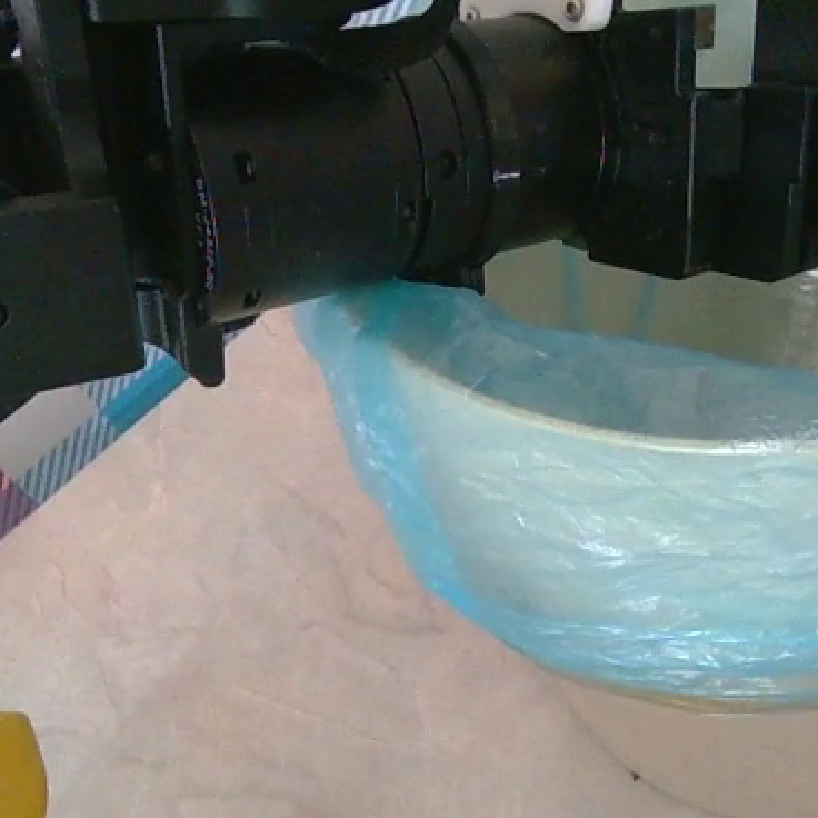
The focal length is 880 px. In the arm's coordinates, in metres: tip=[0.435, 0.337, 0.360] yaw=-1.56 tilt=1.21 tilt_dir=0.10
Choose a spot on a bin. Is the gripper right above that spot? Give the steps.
Bin: pixel (727, 534)
Spot straight below the gripper: below the picture
Offset right in the picture ~ 0.044 m
Offset up in the picture ~ 0.066 m
Picture right, in the arm's axes = (cos(yaw), sin(yaw)) = (cos(-1.56), sin(-1.56)) = (0.011, -1.000)
Picture up, in the arm's axes = (-sin(yaw), cos(yaw)) = (1.000, 0.011)
Move = offset right * picture right + offset up * picture up = 0.044 * (0.011, -1.000) + 0.066 * (1.000, 0.011) = (0.066, -0.043) m
New position = tip + move = (0.435, 0.337) + (0.066, -0.043) = (0.501, 0.294) m
Length of the move = sqrt(0.066**2 + (-0.043)**2) = 0.079 m
Lined up (within 0.02 m)? 0.079 >= 0.02, so no
